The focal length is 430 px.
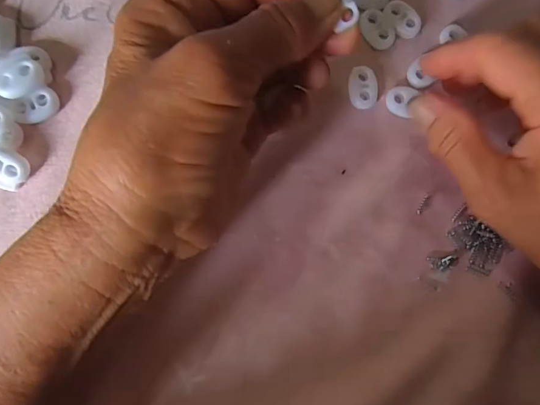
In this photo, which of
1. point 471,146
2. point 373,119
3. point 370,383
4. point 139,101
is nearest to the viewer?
point 139,101

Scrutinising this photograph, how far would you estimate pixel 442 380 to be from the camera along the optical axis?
0.660 ft

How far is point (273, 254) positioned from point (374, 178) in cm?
6.7

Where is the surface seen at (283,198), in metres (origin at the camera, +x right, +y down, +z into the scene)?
(0.008, -0.002, 0.222)

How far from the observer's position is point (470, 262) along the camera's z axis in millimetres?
217

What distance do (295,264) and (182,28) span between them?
119 mm

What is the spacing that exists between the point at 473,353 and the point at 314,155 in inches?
5.11

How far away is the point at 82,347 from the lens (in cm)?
16.2

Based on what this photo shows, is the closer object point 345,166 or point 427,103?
point 427,103

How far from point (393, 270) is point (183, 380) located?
119 mm

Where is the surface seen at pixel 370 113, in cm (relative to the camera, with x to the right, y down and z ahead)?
(5.5, -4.7, 22.6)

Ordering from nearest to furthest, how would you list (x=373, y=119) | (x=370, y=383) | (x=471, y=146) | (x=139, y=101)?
(x=139, y=101)
(x=471, y=146)
(x=370, y=383)
(x=373, y=119)

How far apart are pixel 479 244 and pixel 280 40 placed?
152 mm

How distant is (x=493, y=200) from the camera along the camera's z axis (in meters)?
0.18

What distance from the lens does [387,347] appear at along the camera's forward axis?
0.21 metres

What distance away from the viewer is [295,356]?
0.21 m

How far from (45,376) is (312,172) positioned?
0.472 feet

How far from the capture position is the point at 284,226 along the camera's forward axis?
8.68 inches

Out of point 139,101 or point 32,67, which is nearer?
point 139,101

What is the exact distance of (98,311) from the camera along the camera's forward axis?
0.506 feet

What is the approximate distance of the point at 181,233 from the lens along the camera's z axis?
15.4 cm

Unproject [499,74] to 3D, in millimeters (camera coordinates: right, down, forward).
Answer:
(95, -53, 167)
